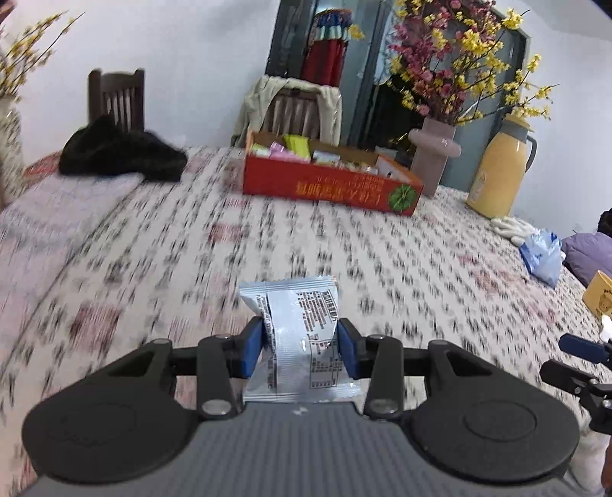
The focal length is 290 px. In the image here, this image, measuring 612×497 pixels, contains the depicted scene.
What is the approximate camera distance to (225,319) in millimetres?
230

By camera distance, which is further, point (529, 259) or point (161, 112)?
point (161, 112)

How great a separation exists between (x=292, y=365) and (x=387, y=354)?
5.6 centimetres

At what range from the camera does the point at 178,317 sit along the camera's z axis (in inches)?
8.67

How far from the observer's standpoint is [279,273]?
30.0 cm

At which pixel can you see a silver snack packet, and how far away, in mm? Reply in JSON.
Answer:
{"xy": [297, 340], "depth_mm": 134}

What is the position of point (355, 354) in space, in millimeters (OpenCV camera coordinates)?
(20, 38, 101)

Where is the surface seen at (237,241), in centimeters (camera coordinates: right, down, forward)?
(-7.6, -1.4, 33.3)

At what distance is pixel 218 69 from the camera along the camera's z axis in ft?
5.046

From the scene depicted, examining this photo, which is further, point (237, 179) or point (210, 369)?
point (237, 179)

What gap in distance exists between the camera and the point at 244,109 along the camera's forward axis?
129.1 centimetres

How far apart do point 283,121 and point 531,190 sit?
272.1cm

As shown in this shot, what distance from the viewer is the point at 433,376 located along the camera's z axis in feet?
0.247

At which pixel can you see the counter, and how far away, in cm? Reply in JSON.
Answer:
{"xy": [344, 245], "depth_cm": 37.8}

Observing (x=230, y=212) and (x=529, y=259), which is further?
(x=529, y=259)

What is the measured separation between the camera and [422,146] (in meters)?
0.645

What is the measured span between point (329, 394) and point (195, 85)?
76.97 inches

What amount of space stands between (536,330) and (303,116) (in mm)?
1373

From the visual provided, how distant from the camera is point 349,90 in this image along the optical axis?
2015 mm
